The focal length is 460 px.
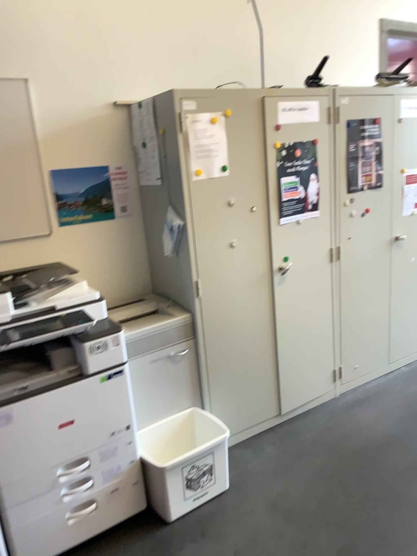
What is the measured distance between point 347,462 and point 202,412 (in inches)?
31.2

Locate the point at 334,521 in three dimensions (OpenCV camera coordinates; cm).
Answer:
(56, 109, 202)

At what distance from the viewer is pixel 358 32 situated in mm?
3379

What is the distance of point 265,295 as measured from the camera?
2.56 m

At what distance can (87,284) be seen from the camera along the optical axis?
2.51 m

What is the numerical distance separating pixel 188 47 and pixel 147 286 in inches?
55.1

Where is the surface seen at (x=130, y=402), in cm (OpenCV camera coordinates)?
(-37, 61, 218)

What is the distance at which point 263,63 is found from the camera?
2.94 m

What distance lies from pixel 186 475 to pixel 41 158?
1.67 meters

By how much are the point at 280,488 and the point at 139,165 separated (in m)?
1.77

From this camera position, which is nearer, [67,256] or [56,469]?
[56,469]

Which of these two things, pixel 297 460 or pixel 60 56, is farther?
pixel 297 460

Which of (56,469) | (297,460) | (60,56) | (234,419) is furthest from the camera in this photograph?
(234,419)

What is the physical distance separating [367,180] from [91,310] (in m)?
1.91

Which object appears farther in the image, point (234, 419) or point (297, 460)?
point (234, 419)

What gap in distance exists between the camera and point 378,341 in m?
3.20

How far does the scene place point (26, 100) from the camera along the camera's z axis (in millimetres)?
2213

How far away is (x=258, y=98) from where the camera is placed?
235 cm

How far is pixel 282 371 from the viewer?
2.73 m

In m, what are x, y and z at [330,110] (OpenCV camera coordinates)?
(0.70, -0.93, 2.65)

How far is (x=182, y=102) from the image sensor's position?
212 centimetres

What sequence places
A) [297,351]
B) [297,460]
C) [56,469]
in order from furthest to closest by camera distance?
[297,351] → [297,460] → [56,469]

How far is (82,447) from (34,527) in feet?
1.14
